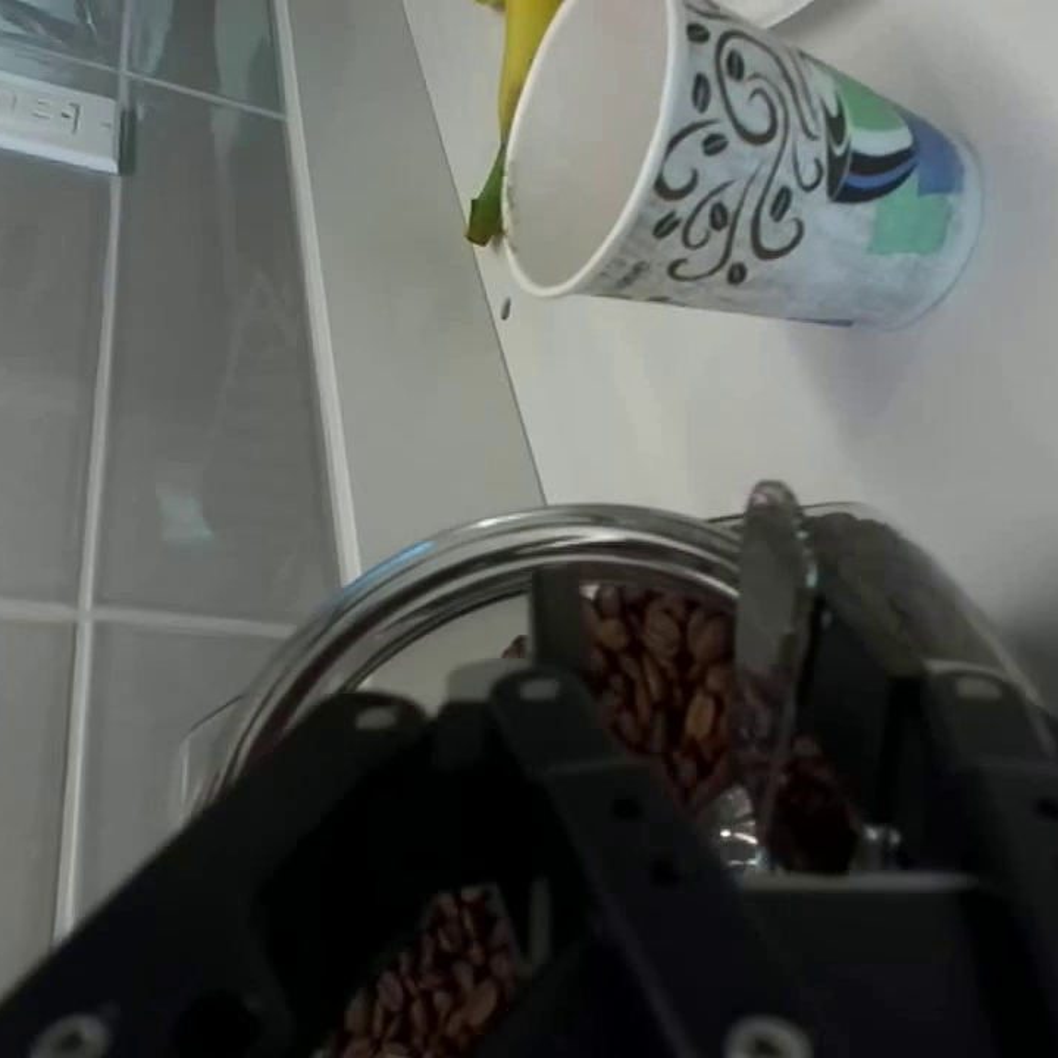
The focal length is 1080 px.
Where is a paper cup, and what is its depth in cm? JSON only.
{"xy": [729, 185], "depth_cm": 25.8}
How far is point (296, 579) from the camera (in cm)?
44.5
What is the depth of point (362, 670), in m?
0.22
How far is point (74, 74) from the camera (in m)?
0.62
